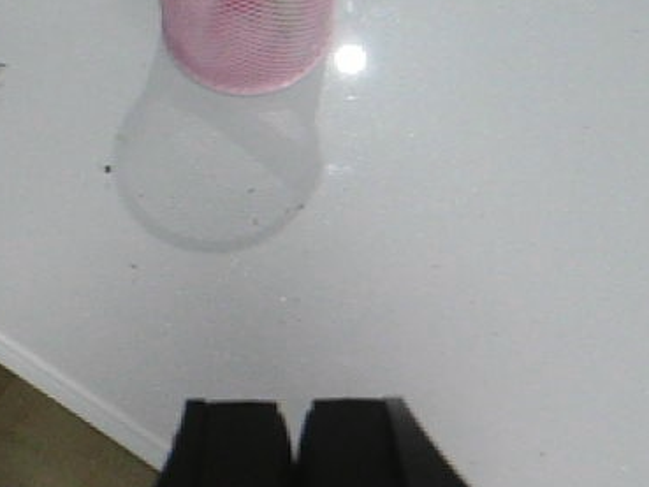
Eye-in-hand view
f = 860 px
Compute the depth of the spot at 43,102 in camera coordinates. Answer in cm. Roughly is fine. 39
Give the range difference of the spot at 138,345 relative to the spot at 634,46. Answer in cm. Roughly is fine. -7
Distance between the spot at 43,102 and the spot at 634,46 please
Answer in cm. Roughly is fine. 28
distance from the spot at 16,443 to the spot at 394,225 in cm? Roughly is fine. 86
